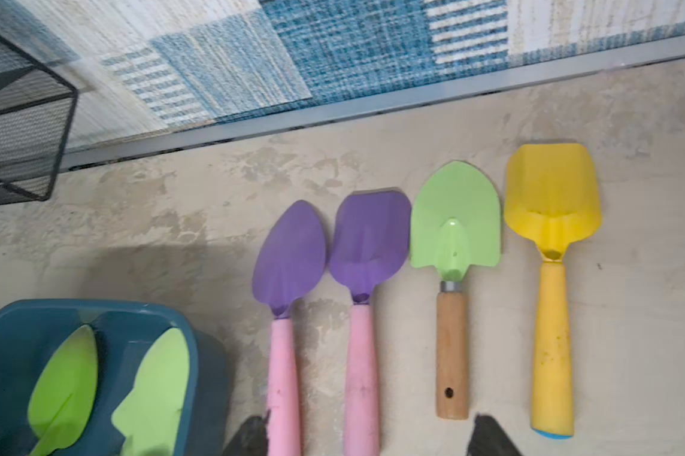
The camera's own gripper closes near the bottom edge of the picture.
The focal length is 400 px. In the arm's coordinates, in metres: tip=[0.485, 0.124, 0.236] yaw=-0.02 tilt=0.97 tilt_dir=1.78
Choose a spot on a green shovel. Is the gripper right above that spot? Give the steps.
Green shovel: pixel (455, 221)
Where the gripper would land: (467, 443)
Gap right in the picture ~ 0.006 m, ignoring height (the point only appears left of the landing spot because of the viewpoint)
Gap up in the picture ~ 0.148 m
Picture right, in the arm's axes = (cos(yaw), sin(yaw)) = (cos(-0.02), sin(-0.02)) = (1.000, -0.020)
Picture up, in the arm's axes = (-sin(yaw), cos(yaw)) = (0.020, 1.000)
Move = gap right * picture right + gap up * picture up = 0.006 * (1.000, -0.020) + 0.148 * (0.020, 1.000) = (0.009, 0.148) m
Target = tip + move = (0.485, 0.124) + (0.009, 0.148) = (0.494, 0.272) m
Distance to move = sqrt(0.009**2 + 0.148**2) = 0.148 m
Lined up (within 0.02 m)? 0.148 >= 0.02, so no
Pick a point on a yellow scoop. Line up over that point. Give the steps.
Yellow scoop: pixel (551, 191)
Where the gripper would land: (467, 443)
Gap right in the picture ~ 0.079 m
Gap up in the picture ~ 0.157 m
Picture right, in the arm's axes = (cos(yaw), sin(yaw)) = (cos(-0.02), sin(-0.02)) = (1.000, -0.020)
Picture up, in the arm's axes = (-sin(yaw), cos(yaw)) = (0.020, 1.000)
Move = gap right * picture right + gap up * picture up = 0.079 * (1.000, -0.020) + 0.157 * (0.020, 1.000) = (0.082, 0.155) m
Target = tip + move = (0.485, 0.124) + (0.082, 0.155) = (0.567, 0.279) m
Distance to move = sqrt(0.082**2 + 0.155**2) = 0.175 m
Lined up before moving (within 0.02 m)? 0.175 >= 0.02, so no
